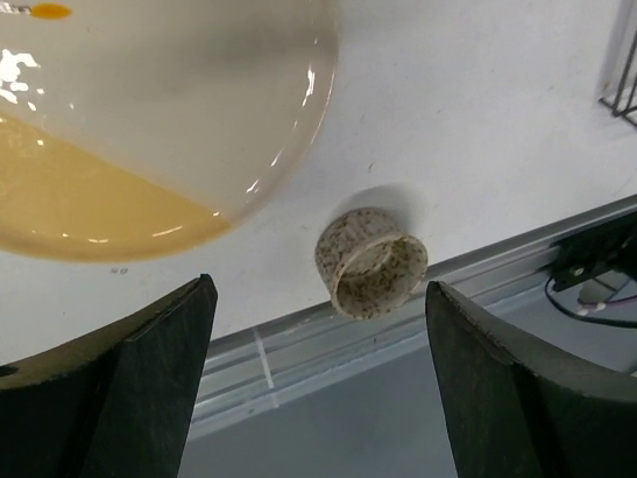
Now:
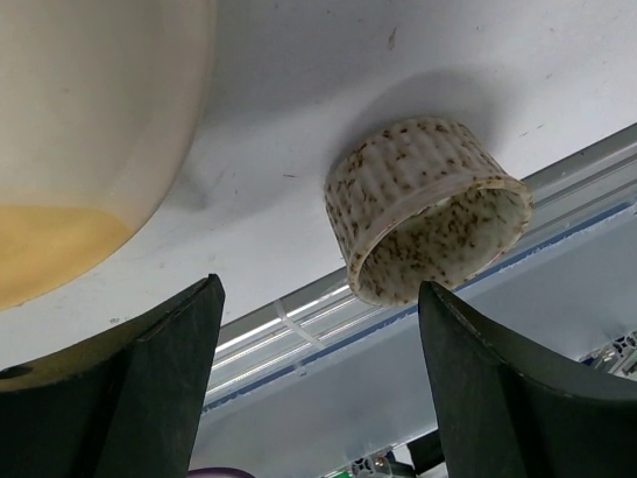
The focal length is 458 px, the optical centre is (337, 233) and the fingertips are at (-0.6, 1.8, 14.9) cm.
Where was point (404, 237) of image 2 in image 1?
[353, 285]
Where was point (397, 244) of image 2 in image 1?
[349, 288]
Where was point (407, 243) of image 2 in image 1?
[354, 289]
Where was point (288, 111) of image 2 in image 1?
[317, 190]
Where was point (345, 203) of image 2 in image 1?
[334, 244]
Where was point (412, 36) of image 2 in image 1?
[380, 168]
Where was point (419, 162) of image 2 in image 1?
[376, 225]
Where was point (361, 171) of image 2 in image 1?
[345, 228]
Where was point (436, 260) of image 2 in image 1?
[372, 299]
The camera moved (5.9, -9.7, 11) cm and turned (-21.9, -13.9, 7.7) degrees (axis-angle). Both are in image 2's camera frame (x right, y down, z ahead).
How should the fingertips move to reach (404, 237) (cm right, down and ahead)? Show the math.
Same point in image 1: (353, 285)
Lens distortion: small
Without the rotation = (353, 285) rotated by (21.9, 13.9, -7.7) degrees = (466, 94)
Parallax in y = 94 - 237 = -143 px
Pixels from centre = 94 - 233 = -139 px
Depth = (focal length * move down - pixels from centre * move ahead) / parallax = (458 * (-9.7) - (-139) * 11) / (-143) = (-4442.6 - (-1529)) / (-143) = -2913.6 / (-143) = 20.4 cm
Right of the camera = (x - centre x) * depth / focal length = (404 - 337) * 20.4 / 458 = 3.0 cm
Down from the camera = (y - centre y) * depth / focal length = (237 - 233) * 20.4 / 458 = 0.2 cm
From the fingertips = (right, down, depth) - fingertips = (3.0, 0.2, 20.4) - (-0.6, 1.8, 14.9) = (3.6, -1.6, 5.5) cm
Would closing now pinch that exact spot? no
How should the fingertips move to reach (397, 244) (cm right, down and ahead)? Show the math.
Same point in image 1: (349, 288)
Lens distortion: small
Without the rotation = (349, 288) rotated by (21.9, 13.9, -7.7) degrees = (462, 98)
Parallax in y = 98 - 244 = -146 px
Pixels from centre = 98 - 233 = -135 px
Depth = (focal length * move down - pixels from centre * move ahead) / parallax = (458 * (-9.7) - (-135) * 11) / (-146) = (-4442.6 - (-1485)) / (-146) = -2957.6 / (-146) = 20.3 cm
Right of the camera = (x - centre x) * depth / focal length = (397 - 337) * 20.3 / 458 = 2.7 cm
Down from the camera = (y - centre y) * depth / focal length = (244 - 233) * 20.3 / 458 = 0.5 cm
From the fingertips = (right, down, depth) - fingertips = (2.7, 0.5, 20.3) - (-0.6, 1.8, 14.9) = (3.3, -1.3, 5.4) cm
Would closing now pinch that exact spot? no
